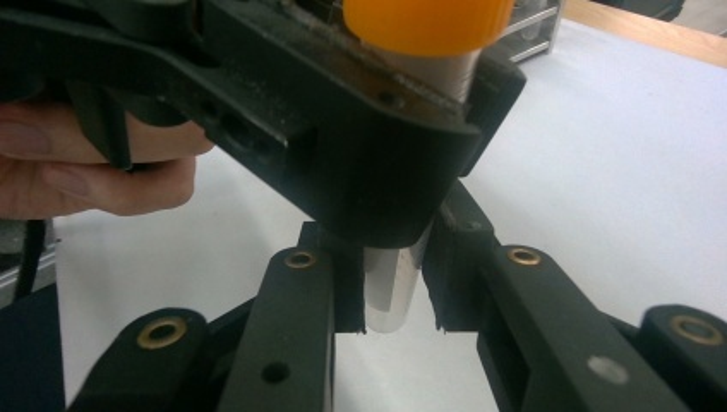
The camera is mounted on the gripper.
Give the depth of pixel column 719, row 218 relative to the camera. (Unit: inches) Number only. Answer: 8.2
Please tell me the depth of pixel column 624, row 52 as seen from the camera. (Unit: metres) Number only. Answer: 0.332
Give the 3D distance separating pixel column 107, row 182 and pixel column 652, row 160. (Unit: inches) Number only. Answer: 11.8
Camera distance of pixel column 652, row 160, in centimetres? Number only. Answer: 24.3
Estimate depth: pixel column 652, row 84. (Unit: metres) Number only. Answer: 0.297
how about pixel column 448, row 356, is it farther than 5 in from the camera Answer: yes
